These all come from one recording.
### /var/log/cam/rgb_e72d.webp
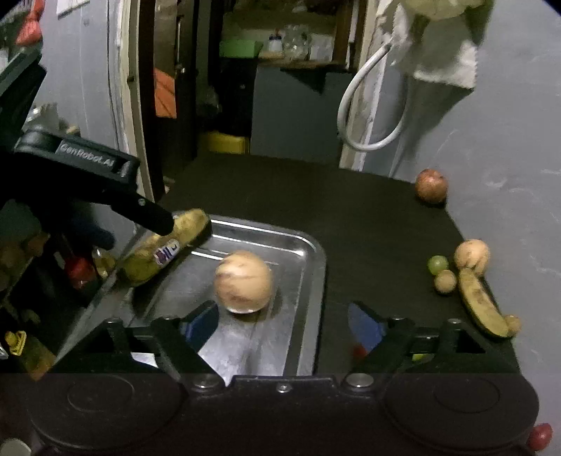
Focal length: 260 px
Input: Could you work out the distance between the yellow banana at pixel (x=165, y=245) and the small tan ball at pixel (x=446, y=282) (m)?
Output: 0.305 meters
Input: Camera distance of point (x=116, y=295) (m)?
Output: 0.215 meters
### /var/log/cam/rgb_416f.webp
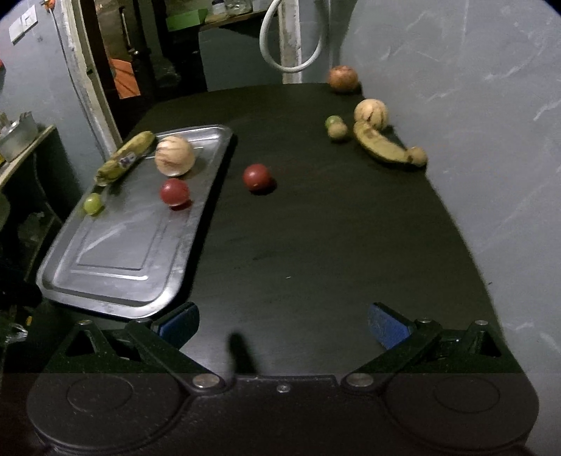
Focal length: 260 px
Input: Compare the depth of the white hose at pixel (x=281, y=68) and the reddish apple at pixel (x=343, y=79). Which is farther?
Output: the white hose
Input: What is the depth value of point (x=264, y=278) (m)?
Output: 0.214 meters
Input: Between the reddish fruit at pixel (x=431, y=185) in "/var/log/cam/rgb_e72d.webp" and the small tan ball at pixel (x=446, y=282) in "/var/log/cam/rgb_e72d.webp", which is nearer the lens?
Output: the small tan ball
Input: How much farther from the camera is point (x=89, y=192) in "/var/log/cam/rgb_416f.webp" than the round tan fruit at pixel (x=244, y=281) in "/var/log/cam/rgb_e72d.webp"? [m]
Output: 0.092 meters
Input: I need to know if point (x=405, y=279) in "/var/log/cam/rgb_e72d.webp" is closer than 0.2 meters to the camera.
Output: no
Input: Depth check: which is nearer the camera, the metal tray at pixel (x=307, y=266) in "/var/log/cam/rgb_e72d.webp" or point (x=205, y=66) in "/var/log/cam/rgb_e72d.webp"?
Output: the metal tray at pixel (x=307, y=266) in "/var/log/cam/rgb_e72d.webp"
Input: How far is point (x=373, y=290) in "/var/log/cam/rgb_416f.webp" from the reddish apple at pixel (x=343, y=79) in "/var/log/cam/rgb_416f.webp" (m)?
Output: 0.434 meters
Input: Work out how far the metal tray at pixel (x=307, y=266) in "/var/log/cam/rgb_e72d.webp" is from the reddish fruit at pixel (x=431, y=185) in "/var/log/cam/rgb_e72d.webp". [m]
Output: 0.286 meters
